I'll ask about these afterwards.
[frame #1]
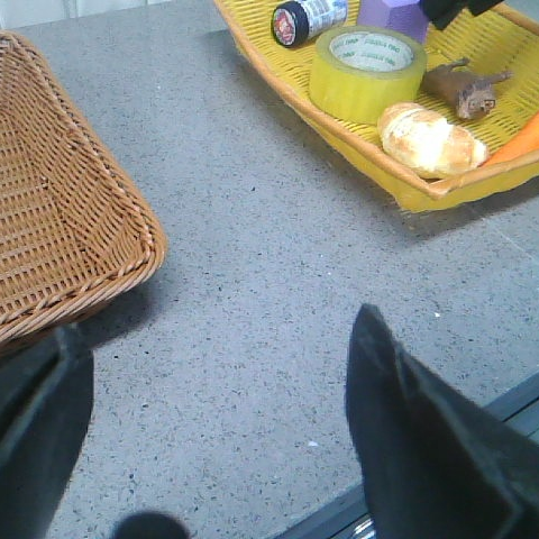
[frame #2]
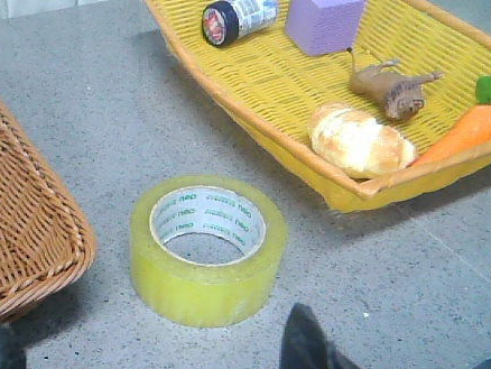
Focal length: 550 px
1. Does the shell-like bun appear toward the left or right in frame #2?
right
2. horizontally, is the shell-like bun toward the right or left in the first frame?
right
